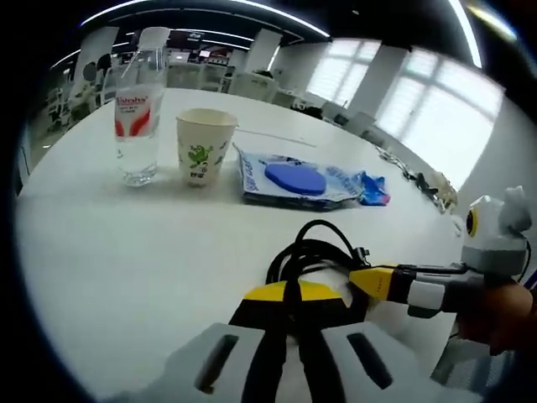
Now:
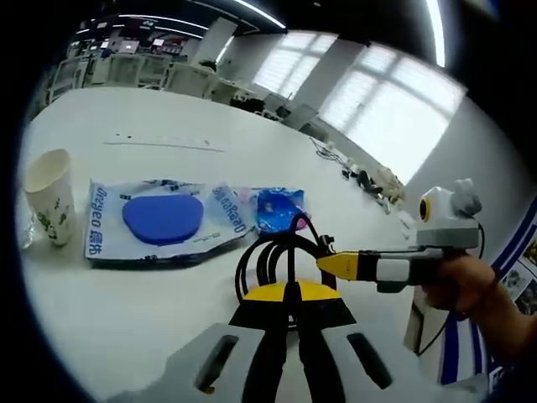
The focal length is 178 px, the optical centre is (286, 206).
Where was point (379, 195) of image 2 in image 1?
[434, 196]
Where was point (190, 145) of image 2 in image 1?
[291, 139]
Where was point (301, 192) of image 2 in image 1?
[382, 179]
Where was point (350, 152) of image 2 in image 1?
[406, 158]
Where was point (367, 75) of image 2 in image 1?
[415, 81]
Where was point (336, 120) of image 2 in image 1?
[392, 127]
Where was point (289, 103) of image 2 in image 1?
[345, 111]
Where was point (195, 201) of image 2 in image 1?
[317, 173]
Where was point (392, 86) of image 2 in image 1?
[438, 91]
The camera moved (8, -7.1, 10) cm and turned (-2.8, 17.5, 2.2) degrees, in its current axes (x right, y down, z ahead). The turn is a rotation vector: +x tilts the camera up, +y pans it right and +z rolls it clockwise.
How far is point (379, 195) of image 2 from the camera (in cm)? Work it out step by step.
In image 1: (434, 196)
Lens distortion: too large to triangulate
Depth by eye ≈ 98.0 cm
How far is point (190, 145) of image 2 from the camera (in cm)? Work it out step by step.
In image 1: (291, 139)
Lens distortion: too large to triangulate
Depth by eye ≈ 34.1 cm
